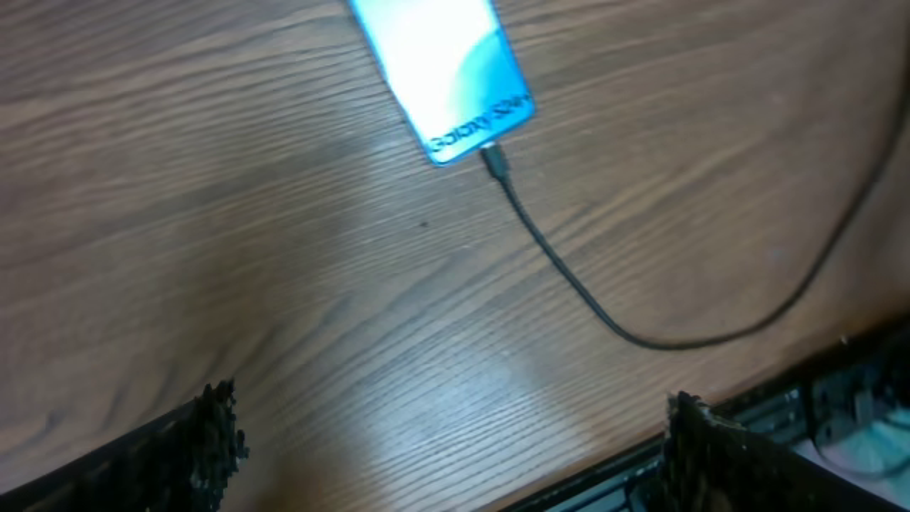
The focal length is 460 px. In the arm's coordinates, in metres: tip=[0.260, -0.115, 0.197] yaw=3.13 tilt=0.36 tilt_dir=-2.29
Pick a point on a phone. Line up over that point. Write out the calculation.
Phone: at (437, 37)
Where the gripper would land: (376, 250)
Offset right in the picture ≈ 0.038 m
Offset up in the picture ≈ 0.127 m
Picture right, in the arm's axes = (cos(yaw), sin(yaw)) = (cos(3.13), sin(3.13)) = (-1.000, 0.012)
Picture up, in the arm's axes = (-sin(yaw), cos(yaw)) = (-0.012, -1.000)
Move = offset right · picture right + offset up · picture up = 0.038 · (-1.000, 0.012) + 0.127 · (-0.012, -1.000) = (-0.040, -0.127) m
Target = tip + move = (0.260, -0.115) + (-0.040, -0.127) = (0.220, -0.242) m
Length of the move = √((-0.040)² + (-0.127)²) = 0.133 m
Already lined up (within 0.02 m)? 0.133 ≥ 0.02, so no
